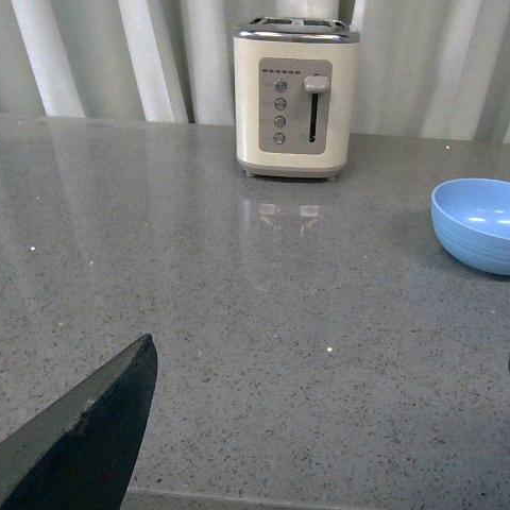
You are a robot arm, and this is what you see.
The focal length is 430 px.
- Along the approach axis only, how far from the fingertips to the blue bowl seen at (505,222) (mm)?
= 330
- Measure the sideways offset of the blue bowl from the jaws. [mm]
= right: 220
